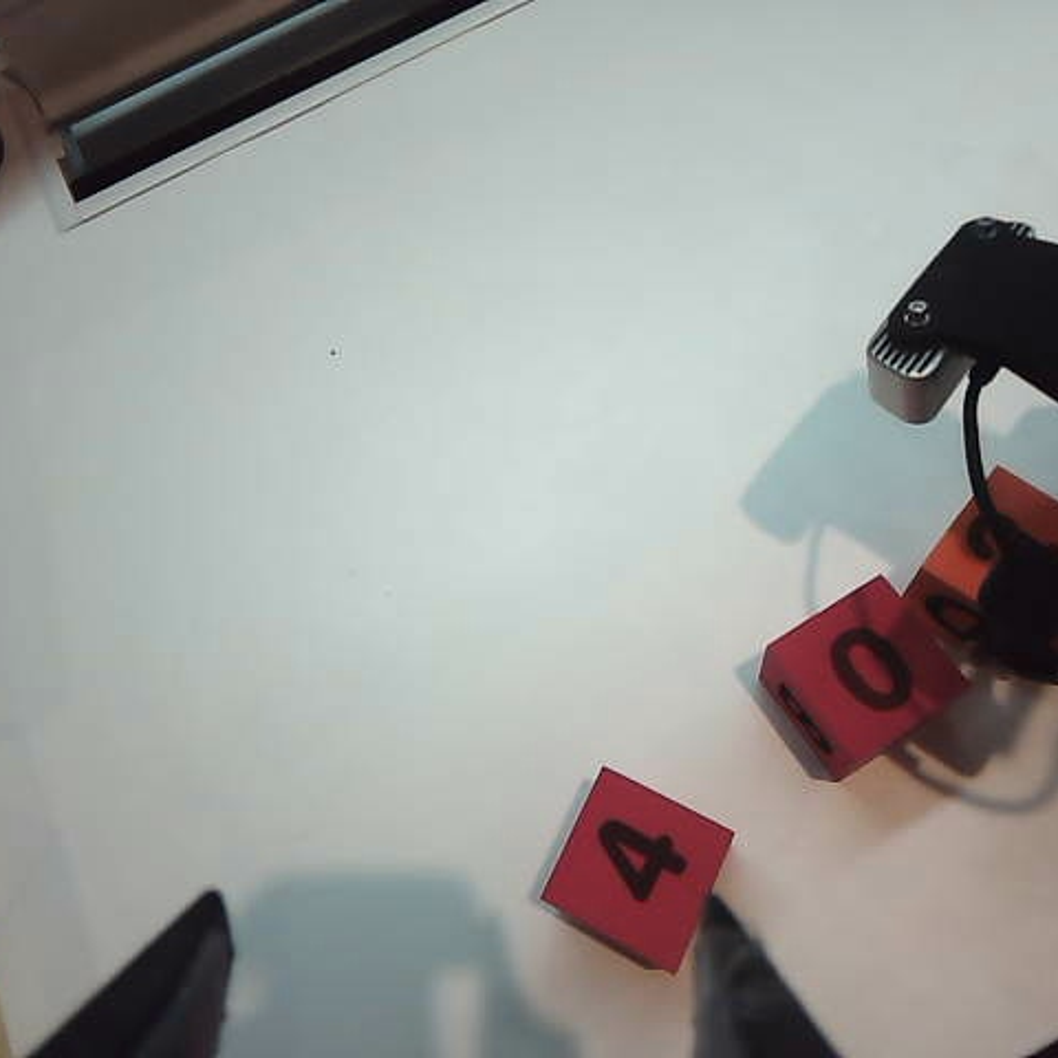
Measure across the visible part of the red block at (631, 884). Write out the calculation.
True span ~ 5.0 cm
Edge pixels: (605, 937), (673, 801)
Span in the image = sqrt((673 - 605)**2 + (937 - 801)**2) = 152 px
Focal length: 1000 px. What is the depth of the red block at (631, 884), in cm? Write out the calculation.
Depth = focal length * true span / span in the image = 1000 * 5.0 / 152 = 32.9 cm
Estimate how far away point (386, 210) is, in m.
0.526
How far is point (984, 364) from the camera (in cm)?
28.3
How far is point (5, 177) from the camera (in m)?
0.571
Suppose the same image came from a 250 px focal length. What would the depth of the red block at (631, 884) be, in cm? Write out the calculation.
Depth = focal length * true span / span in the image = 250 * 5.0 / 152 = 8.2 cm
